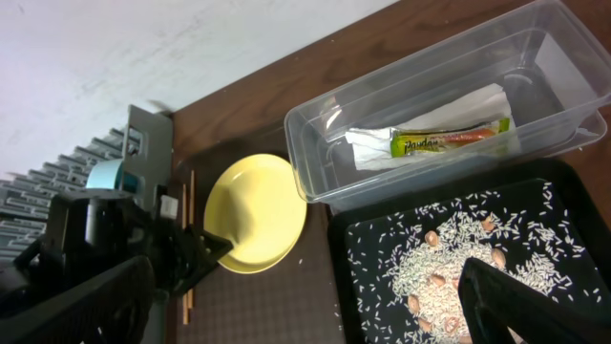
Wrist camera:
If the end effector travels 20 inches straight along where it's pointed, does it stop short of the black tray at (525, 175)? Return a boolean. false
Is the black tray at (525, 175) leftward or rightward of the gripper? right
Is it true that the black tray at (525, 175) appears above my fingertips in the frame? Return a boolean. true
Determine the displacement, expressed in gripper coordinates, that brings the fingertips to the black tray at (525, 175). 9.9 inches to the right, then 3.1 inches down, then 9.7 inches forward
